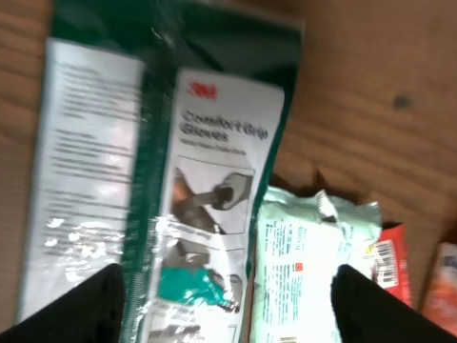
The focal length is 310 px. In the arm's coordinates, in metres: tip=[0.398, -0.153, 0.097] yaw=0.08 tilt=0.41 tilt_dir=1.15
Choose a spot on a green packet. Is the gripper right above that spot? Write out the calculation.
Green packet: pixel (171, 70)
Spot straight below the gripper: (193, 217)
Offset right in the picture ≈ -0.012 m
Offset up in the picture ≈ 0.080 m
Picture right, in the arm's axes = (cos(yaw), sin(yaw)) = (cos(0.08), sin(0.08)) = (0.997, 0.080)
Picture up, in the arm's axes = (-sin(yaw), cos(yaw)) = (-0.080, 0.997)
Move = offset right × picture right + offset up × picture up = -0.012 × (0.997, 0.080) + 0.080 × (-0.080, 0.997) = (-0.018, 0.079) m
Target = tip + move = (0.398, -0.153) + (-0.018, 0.079) = (0.380, -0.074) m
Length of the move = √((-0.018)² + 0.079²) = 0.081 m
Lined up (within 0.02 m)? 0.081 ≥ 0.02, so no
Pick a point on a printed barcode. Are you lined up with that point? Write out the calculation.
Printed barcode: pixel (386, 252)
Spot straight below the gripper: (193, 217)
Offset right in the picture ≈ 0.135 m
Offset up in the picture ≈ -0.033 m
Picture right, in the arm's axes = (cos(yaw), sin(yaw)) = (cos(0.08), sin(0.08)) = (0.997, 0.080)
Picture up, in the arm's axes = (-sin(yaw), cos(yaw)) = (-0.080, 0.997)
Move = offset right × picture right + offset up × picture up = 0.135 × (0.997, 0.080) + (-0.033) × (-0.080, 0.997) = (0.137, -0.022) m
Target = tip + move = (0.398, -0.153) + (0.137, -0.022) = (0.535, -0.175) m
Length of the move = √(0.137² + (-0.022)²) = 0.139 m
Lined up (within 0.02 m)? 0.139 ≥ 0.02, so no
